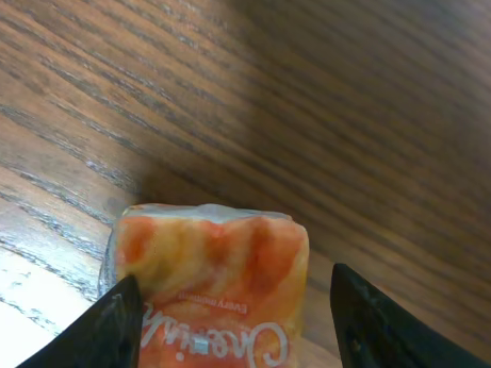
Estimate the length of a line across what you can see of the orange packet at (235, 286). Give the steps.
Real size ≈ 4.3 cm
Edge pixels: (140, 286), (305, 286)
Apparent size = 305 - 140 = 165 px
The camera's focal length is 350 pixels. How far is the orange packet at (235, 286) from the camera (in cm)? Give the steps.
Distance = focal length × real size / apparent size = 350 × 4.3 / 165 = 9.1 cm
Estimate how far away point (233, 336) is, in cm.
8.9
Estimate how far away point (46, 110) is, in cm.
10.5
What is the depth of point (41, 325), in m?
0.10
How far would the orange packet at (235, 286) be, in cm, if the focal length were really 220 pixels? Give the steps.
Distance = focal length × real size / apparent size = 220 × 4.3 / 165 = 5.7 cm
